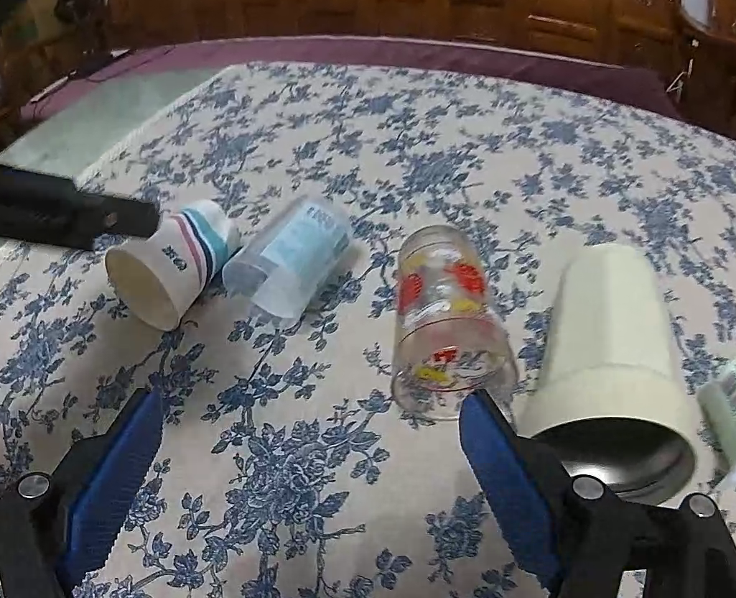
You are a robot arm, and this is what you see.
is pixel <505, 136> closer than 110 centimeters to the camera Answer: Yes
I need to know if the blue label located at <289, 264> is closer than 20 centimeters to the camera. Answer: No
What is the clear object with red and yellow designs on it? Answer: A drinking glass
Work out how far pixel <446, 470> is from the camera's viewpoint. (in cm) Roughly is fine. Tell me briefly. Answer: It's roughly 22 centimeters from the lens.
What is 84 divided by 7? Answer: 12
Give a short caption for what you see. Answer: Assorted cups on a floral tablecloth
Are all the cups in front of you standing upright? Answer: No, they're lying down.
